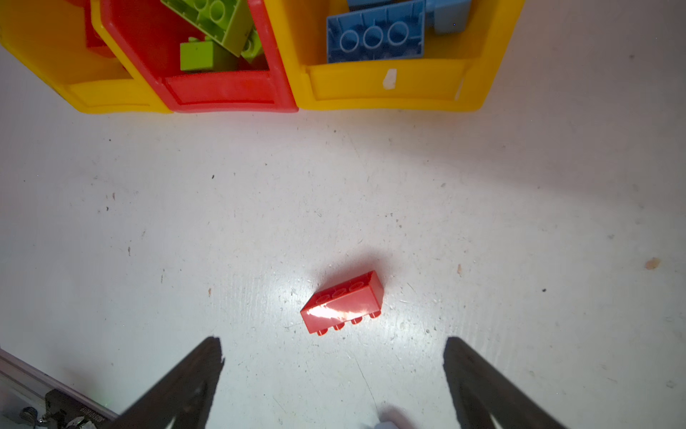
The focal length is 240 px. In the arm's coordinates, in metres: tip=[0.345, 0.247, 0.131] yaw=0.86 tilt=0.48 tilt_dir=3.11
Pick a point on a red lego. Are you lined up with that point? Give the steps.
Red lego: pixel (344, 302)
Spot straight below the gripper: (369, 262)
Error right in the picture ≈ -0.015 m
Error up in the picture ≈ -0.022 m
Picture right, in the arm's axes = (cos(yaw), sin(yaw)) = (cos(0.86), sin(0.86)) = (0.652, 0.758)
Picture up, in the arm's axes = (-sin(yaw), cos(yaw)) = (-0.758, 0.652)
Move = error right * picture right + error up * picture up = -0.015 * (0.652, 0.758) + (-0.022) * (-0.758, 0.652) = (0.007, -0.026) m
New position = tip + move = (0.345, 0.247) + (0.007, -0.026) = (0.352, 0.221) m
Length of the move = sqrt(0.007^2 + (-0.026)^2) = 0.027 m
Lined up (within 0.02 m)? 0.027 >= 0.02, so no
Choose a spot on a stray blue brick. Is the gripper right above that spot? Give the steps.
Stray blue brick: pixel (377, 33)
Spot straight below the gripper: (369, 262)
Error right in the picture ≈ 0.007 m
Error up in the picture ≈ 0.155 m
Picture right, in the arm's axes = (cos(yaw), sin(yaw)) = (cos(0.86), sin(0.86)) = (0.652, 0.758)
Picture up, in the arm's axes = (-sin(yaw), cos(yaw)) = (-0.758, 0.652)
Move = error right * picture right + error up * picture up = 0.007 * (0.652, 0.758) + 0.155 * (-0.758, 0.652) = (-0.113, 0.106) m
New position = tip + move = (0.345, 0.247) + (-0.113, 0.106) = (0.232, 0.353) m
Length of the move = sqrt((-0.113)^2 + 0.106^2) = 0.155 m
Lined up (within 0.02 m)? 0.155 >= 0.02, so no
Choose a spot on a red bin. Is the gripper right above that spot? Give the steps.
Red bin: pixel (146, 29)
Spot straight below the gripper: (369, 262)
Error right in the picture ≈ -0.156 m
Error up in the picture ≈ 0.168 m
Picture right, in the arm's axes = (cos(yaw), sin(yaw)) = (cos(0.86), sin(0.86)) = (0.652, 0.758)
Picture up, in the arm's axes = (-sin(yaw), cos(yaw)) = (-0.758, 0.652)
Move = error right * picture right + error up * picture up = -0.156 * (0.652, 0.758) + 0.168 * (-0.758, 0.652) = (-0.229, -0.009) m
New position = tip + move = (0.345, 0.247) + (-0.229, -0.009) = (0.116, 0.238) m
Length of the move = sqrt((-0.229)^2 + (-0.009)^2) = 0.229 m
Lined up (within 0.02 m)? 0.229 >= 0.02, so no
